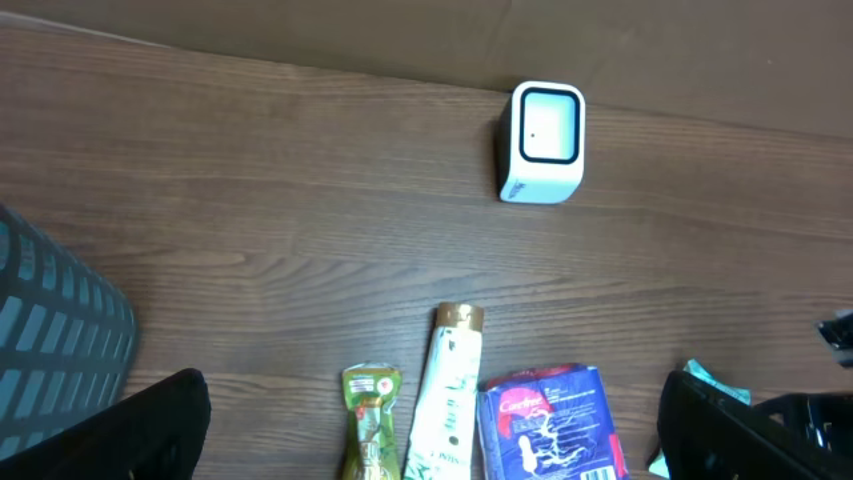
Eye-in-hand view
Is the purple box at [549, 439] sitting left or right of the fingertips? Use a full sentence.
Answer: Aligning the TCP with the purple box at [549, 439] requires a shift to the right.
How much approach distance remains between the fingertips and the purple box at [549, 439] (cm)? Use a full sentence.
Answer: Depth-wise, along the approach, the purple box at [549, 439] lies in front of the fingers by 20.6 cm.
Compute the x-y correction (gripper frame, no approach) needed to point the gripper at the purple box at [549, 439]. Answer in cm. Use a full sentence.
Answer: To center the purple box at [549, 439] on the tool axis, the gripper moves 11.2 cm right and 26.7 cm down.
